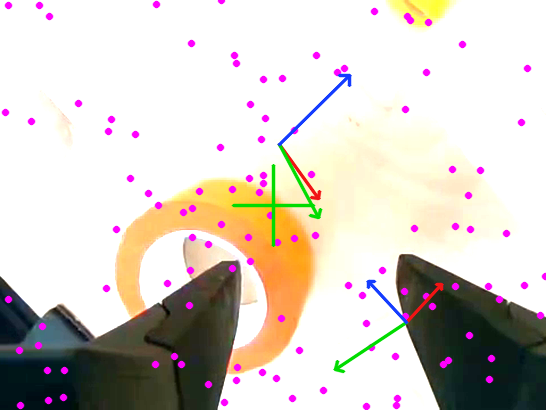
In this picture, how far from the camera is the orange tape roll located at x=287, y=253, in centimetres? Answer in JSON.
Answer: {"answer_cm": 11}
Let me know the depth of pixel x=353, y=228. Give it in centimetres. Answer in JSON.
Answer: {"answer_cm": 12}
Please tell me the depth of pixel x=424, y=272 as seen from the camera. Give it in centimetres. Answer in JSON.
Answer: {"answer_cm": 9}
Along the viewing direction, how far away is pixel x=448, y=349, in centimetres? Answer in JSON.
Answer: {"answer_cm": 8}
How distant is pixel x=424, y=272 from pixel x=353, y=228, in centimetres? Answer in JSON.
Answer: {"answer_cm": 3}
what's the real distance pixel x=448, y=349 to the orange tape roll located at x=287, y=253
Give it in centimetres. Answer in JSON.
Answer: {"answer_cm": 5}
